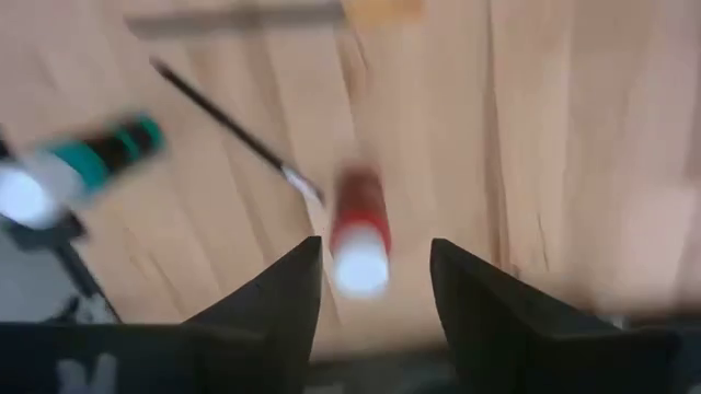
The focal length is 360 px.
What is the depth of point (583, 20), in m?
0.207
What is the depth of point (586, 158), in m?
0.242
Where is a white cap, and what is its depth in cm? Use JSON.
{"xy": [362, 264], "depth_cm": 16.8}
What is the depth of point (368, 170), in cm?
25.0
